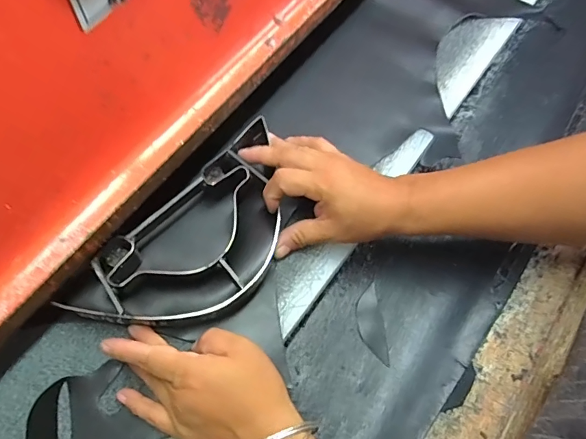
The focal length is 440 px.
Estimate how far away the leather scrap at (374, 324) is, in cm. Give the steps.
Endpoints: (372, 281), (386, 366)
Physical size ~ 8.4 cm
Size in the image = sqrt((386 - 372)**2 + (366 - 281)**2) = 86 px
Distance = focal length * physical size / size in the image = 440 * 8.4 / 86 = 43.0 cm
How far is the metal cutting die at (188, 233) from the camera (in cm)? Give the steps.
Endpoints: (54, 305), (267, 126)
Physical size ~ 25.5 cm
Size in the image = sqrt((267 - 54)**2 + (305 - 126)**2) = 278 px
Distance = focal length * physical size / size in the image = 440 * 25.5 / 278 = 40.4 cm
